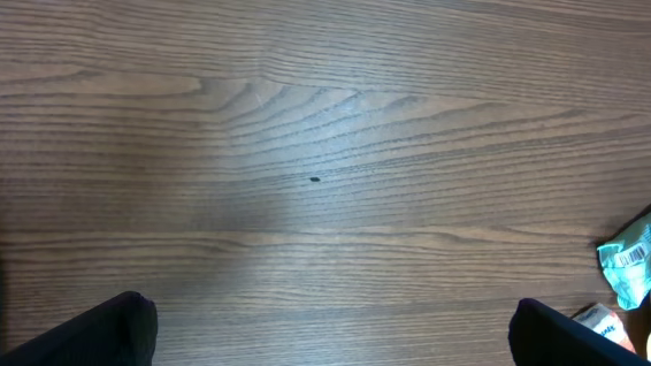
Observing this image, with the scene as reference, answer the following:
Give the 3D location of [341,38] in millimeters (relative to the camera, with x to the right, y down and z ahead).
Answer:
(13, -124, 320)

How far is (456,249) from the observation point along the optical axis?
1.162 feet

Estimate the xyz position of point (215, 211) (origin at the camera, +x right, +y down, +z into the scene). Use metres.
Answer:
(-0.089, 0.023, 0.305)

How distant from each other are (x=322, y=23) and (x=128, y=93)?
166 mm

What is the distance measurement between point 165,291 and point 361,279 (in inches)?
6.49

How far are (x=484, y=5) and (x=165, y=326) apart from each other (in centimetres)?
40.1

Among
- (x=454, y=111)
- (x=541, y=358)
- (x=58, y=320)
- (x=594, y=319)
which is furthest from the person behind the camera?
(x=594, y=319)

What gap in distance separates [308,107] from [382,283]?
0.559ft

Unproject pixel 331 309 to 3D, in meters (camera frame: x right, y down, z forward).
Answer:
(0.006, 0.111, 0.330)

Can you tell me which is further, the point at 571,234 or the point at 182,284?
the point at 571,234

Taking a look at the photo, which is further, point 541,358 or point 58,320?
point 58,320

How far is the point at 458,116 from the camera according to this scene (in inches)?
13.68

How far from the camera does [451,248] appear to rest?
0.35 metres

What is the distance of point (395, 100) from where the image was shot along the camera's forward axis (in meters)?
0.33

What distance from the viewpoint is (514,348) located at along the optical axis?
9.4 centimetres

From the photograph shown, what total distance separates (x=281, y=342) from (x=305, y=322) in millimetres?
26

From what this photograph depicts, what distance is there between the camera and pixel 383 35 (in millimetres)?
328

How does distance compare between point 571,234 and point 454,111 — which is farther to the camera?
point 571,234

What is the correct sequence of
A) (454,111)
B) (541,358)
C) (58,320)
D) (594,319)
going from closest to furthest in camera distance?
(541,358) → (58,320) → (454,111) → (594,319)

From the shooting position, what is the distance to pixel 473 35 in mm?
347

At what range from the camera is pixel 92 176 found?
0.933 feet

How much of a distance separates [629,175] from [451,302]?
0.802ft

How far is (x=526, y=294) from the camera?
1.227 feet
